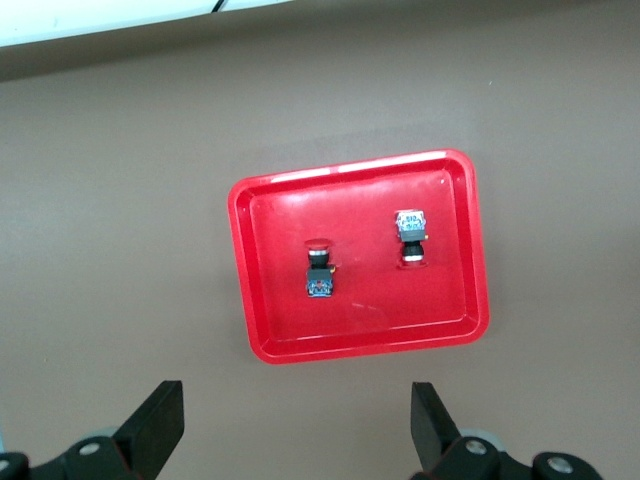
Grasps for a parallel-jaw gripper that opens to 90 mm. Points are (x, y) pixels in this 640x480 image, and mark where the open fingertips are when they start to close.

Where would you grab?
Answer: [[390, 242], [432, 235]]

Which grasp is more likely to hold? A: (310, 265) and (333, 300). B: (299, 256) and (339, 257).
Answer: B

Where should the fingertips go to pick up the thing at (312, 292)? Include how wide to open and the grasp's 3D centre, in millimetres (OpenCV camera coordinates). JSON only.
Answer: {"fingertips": [[301, 267], [341, 270]], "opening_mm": 56, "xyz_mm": [-2, 35, 548]}

